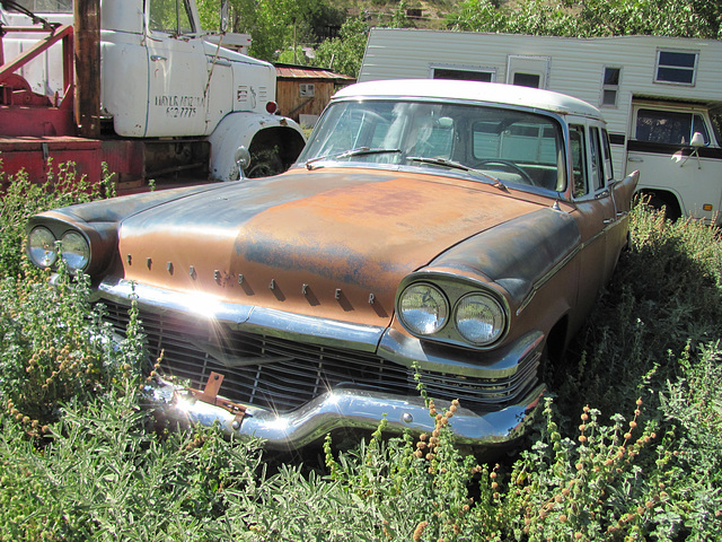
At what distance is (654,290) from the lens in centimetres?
489

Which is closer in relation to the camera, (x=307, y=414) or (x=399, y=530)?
(x=399, y=530)

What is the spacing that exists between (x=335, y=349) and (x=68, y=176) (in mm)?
3273

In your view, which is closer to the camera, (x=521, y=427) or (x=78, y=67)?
(x=521, y=427)

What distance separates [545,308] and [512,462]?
0.66 metres

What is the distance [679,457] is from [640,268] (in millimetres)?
3110

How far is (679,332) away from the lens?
3766 mm

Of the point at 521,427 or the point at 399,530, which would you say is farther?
the point at 521,427

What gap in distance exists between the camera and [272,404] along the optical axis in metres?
2.50

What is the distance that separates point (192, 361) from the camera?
2.73 m

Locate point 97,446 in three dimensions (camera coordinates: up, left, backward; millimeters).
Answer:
(-613, 921, -2215)

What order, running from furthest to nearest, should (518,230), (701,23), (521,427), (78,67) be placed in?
(701,23) → (78,67) → (518,230) → (521,427)

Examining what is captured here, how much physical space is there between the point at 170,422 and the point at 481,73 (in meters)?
8.50

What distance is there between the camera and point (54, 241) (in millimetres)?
2904

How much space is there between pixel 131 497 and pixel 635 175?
16.6ft

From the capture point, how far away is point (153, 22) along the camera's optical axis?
6.27 metres

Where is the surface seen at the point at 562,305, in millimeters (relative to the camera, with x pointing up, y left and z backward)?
(-154, -899, -2830)

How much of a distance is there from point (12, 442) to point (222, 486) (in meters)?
0.75

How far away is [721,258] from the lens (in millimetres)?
5371

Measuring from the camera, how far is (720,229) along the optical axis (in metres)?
7.32

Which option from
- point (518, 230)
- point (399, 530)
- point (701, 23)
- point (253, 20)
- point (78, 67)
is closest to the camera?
point (399, 530)

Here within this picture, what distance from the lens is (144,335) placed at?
2527 mm

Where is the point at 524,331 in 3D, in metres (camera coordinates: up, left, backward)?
(-0.23, -0.61, -2.36)
